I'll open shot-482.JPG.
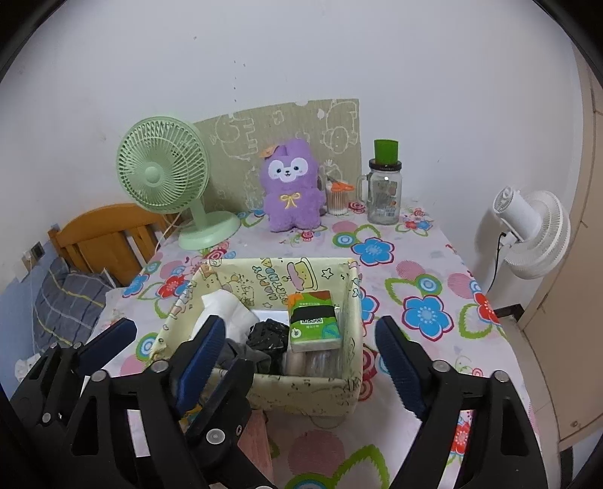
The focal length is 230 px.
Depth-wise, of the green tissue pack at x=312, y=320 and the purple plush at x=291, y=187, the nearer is the green tissue pack.
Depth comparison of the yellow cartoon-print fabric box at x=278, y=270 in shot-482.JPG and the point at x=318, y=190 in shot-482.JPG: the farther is the point at x=318, y=190 in shot-482.JPG.
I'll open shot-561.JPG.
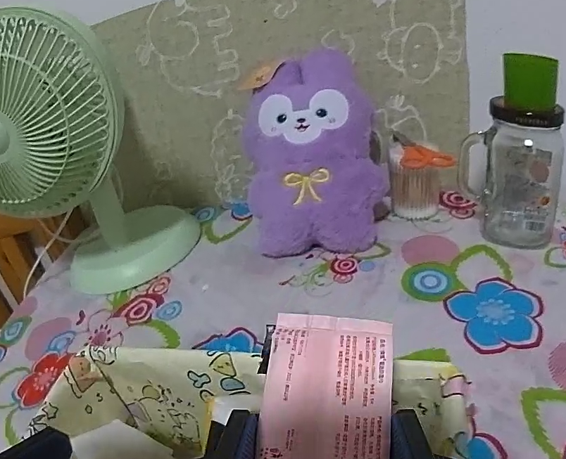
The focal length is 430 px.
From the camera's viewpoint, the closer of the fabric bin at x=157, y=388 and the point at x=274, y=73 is the fabric bin at x=157, y=388.
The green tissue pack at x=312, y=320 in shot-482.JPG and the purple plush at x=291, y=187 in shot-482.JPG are 331 mm apart.
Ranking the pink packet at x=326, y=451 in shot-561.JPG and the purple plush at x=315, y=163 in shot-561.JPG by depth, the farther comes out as the purple plush.
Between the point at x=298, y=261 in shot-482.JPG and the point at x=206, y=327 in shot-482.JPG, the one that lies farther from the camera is the point at x=298, y=261 in shot-482.JPG.
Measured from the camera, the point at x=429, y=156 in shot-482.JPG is 520 mm away.
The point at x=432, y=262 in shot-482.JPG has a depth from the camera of 376 mm.
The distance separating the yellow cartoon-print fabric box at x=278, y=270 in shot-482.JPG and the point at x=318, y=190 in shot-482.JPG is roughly 292 mm.
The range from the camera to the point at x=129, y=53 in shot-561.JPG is 503 mm.
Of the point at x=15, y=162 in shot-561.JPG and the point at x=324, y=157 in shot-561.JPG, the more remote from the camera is the point at x=324, y=157 in shot-561.JPG.
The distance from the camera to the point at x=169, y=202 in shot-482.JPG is 411 mm.
